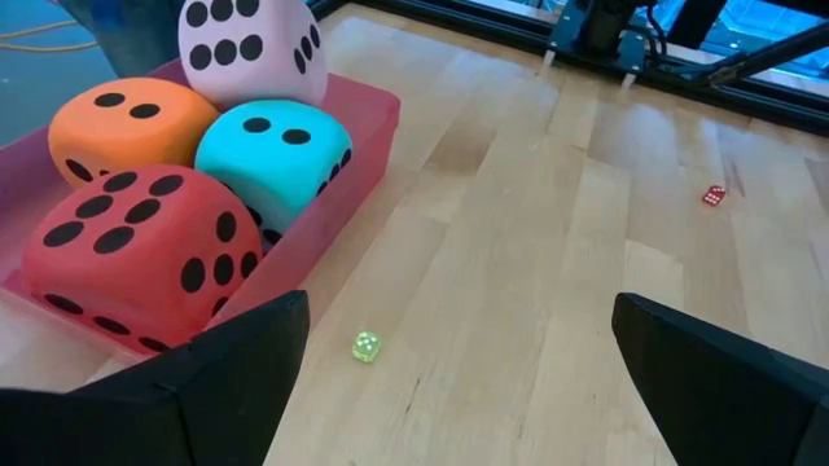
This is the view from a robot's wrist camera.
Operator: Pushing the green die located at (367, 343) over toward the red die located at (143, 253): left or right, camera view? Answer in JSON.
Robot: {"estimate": "left"}
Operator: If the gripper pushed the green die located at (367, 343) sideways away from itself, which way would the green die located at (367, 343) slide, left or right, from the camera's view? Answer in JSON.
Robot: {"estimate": "left"}
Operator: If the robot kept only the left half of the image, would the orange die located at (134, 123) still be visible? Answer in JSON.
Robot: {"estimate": "yes"}
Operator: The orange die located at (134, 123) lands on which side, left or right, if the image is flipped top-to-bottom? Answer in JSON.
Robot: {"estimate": "left"}
